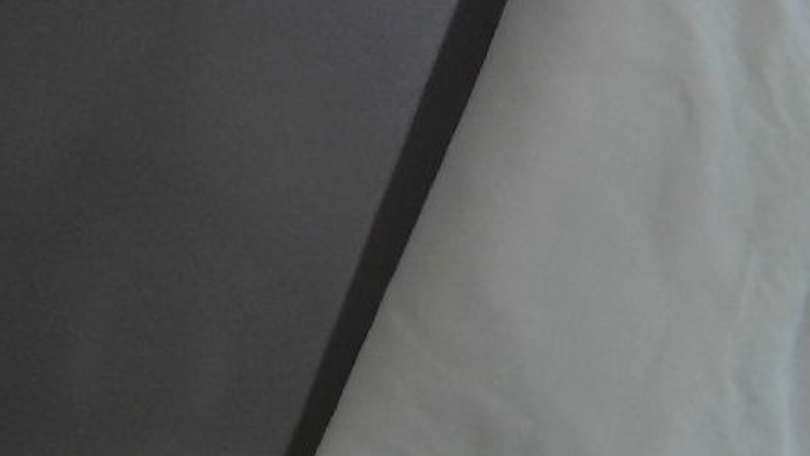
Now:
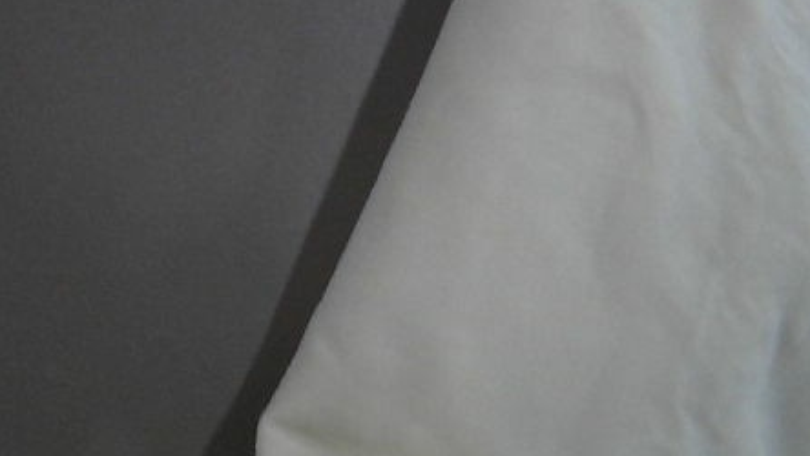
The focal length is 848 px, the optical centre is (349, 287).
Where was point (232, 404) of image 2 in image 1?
[314, 382]
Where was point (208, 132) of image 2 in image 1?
[292, 119]
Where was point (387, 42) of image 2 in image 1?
[452, 34]
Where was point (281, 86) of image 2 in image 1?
[357, 76]
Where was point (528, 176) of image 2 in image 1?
[592, 161]
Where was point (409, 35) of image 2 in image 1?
[471, 27]
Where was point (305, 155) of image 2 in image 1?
[379, 142]
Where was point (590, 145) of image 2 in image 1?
[645, 132]
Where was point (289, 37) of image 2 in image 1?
[364, 28]
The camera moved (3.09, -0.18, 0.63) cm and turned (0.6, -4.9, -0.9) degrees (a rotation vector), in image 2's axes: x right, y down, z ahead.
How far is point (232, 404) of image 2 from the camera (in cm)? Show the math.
In image 1: (314, 382)
Lens distortion: small
Corrected for the turn = (314, 382) rotated by (-0.6, 4.9, 0.9) degrees = (385, 391)
Parallax in x = 385 - 232 = 153 px
Pixels from centre = 385 - 349 = 36 px
Depth = (focal length × move right - pixels from centre × move ahead) / parallax = (848 × 3.09 - 36 × 0.63) / 153 = (2620.32 - 22.68) / 153 = 2597.64 / 153 = 17.0 cm
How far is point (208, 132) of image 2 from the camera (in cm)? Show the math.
In image 1: (292, 119)
Lens distortion: small
Corrected for the turn = (292, 119) rotated by (-0.6, 4.9, 0.9) degrees = (367, 128)
Parallax in x = 367 - 208 = 159 px
Pixels from centre = 367 - 349 = 18 px
Depth = (focal length × move right - pixels from centre × move ahead) / parallax = (848 × 3.09 - 18 × 0.63) / 159 = (2620.32 - 11.34) / 159 = 2608.98 / 159 = 16.4 cm
